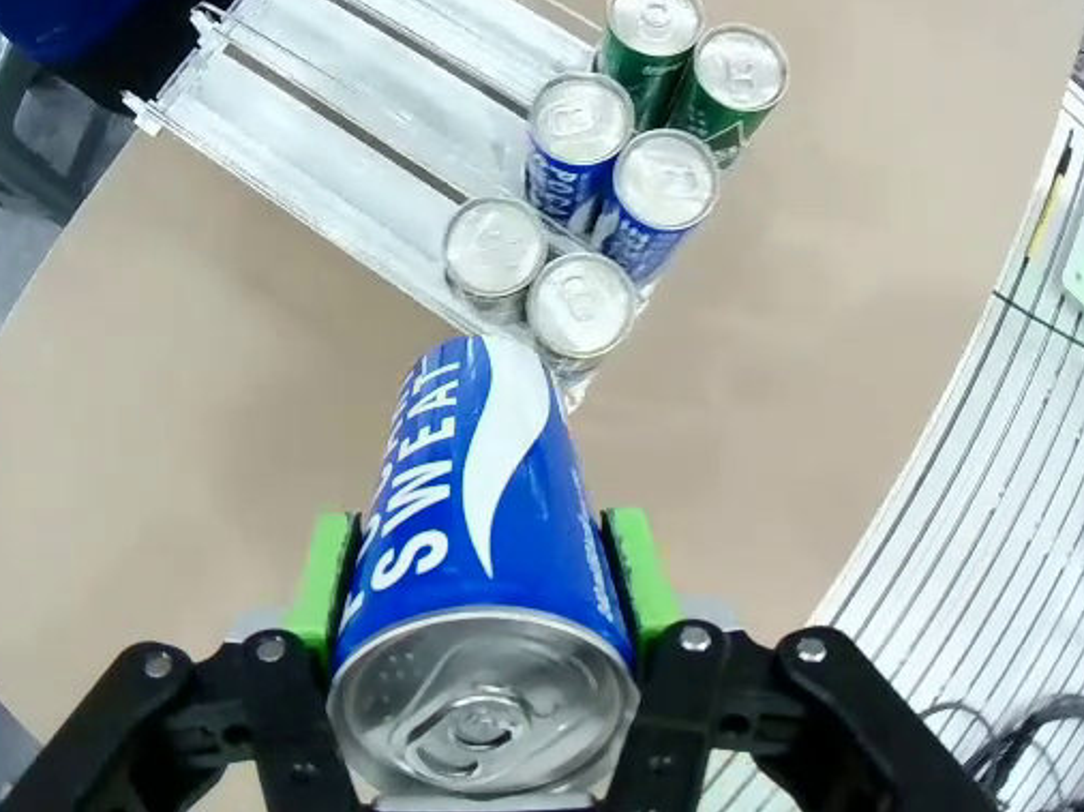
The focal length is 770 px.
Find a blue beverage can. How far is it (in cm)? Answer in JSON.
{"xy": [485, 650], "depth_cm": 10.0}
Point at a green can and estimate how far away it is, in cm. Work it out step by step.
Position in the image: (656, 22)
Edges: (604, 33), (684, 65)
Size in the image = sqrt((684 - 604)^2 + (65 - 33)^2) = 86 px
Actual size ≈ 4.5 cm
Depth = focal length * actual size / size in the image = 770 * 4.5 / 86 = 40.3 cm
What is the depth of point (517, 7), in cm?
53.1
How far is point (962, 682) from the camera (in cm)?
56.3
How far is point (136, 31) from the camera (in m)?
0.61
